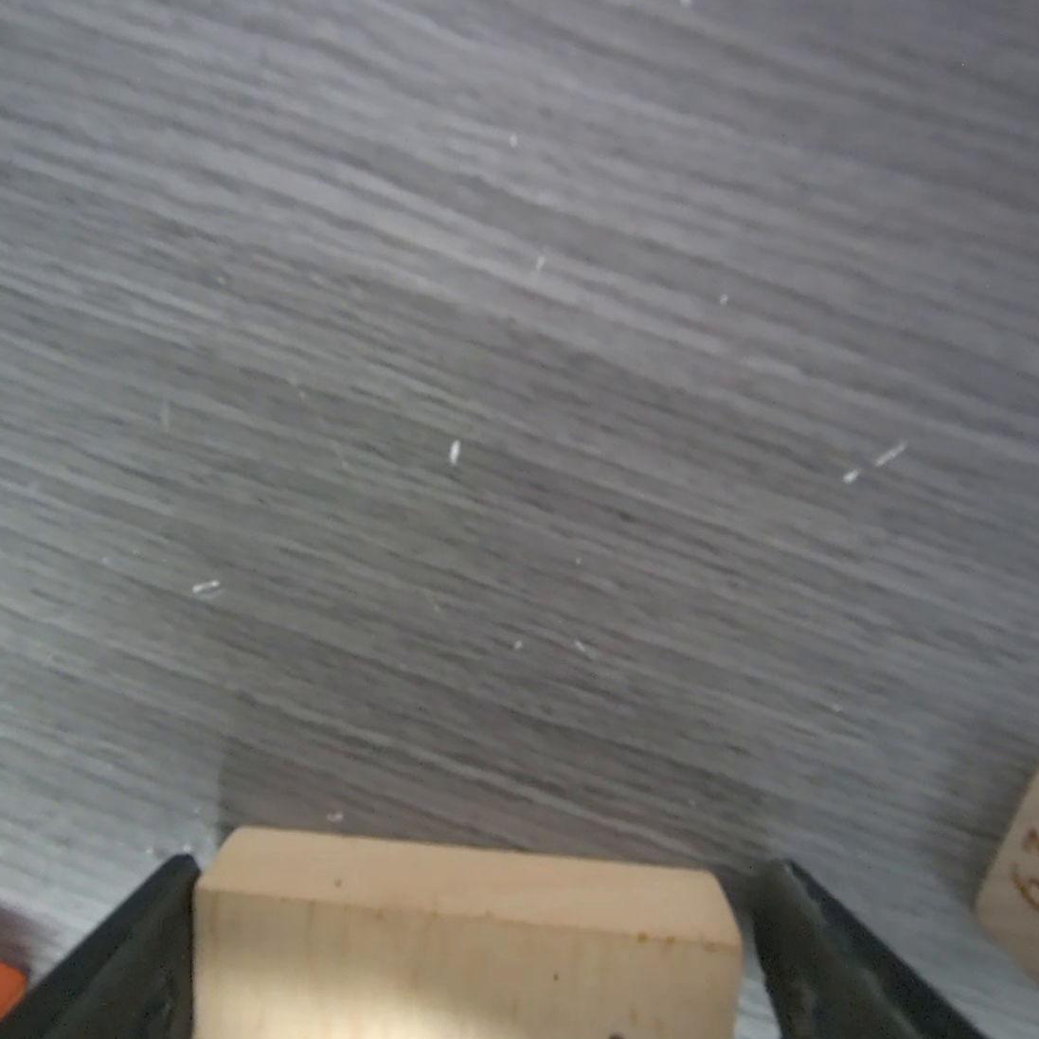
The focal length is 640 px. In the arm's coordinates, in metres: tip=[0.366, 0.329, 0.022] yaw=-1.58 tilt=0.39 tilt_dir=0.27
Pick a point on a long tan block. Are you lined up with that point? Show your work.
Long tan block: pixel (386, 957)
Where the gripper would land: (486, 886)
Offset right in the picture ≈ -0.011 m
Offset up in the picture ≈ -0.001 m
Picture right, in the arm's axes = (cos(yaw), sin(yaw)) = (cos(-1.58), sin(-1.58)) = (-0.009, -1.000)
Picture up, in the arm's axes = (-sin(yaw), cos(yaw)) = (1.000, -0.009)
Move = offset right · picture right + offset up · picture up = -0.011 · (-0.009, -1.000) + (-0.001) · (1.000, -0.009) = (-0.001, 0.011) m
Target = tip + move = (0.366, 0.329) + (-0.001, 0.011) = (0.365, 0.340) m
Distance to move = √((-0.001)² + 0.011²) = 0.011 m
Lined up (within 0.02 m)? 0.011 < 0.02, so yes
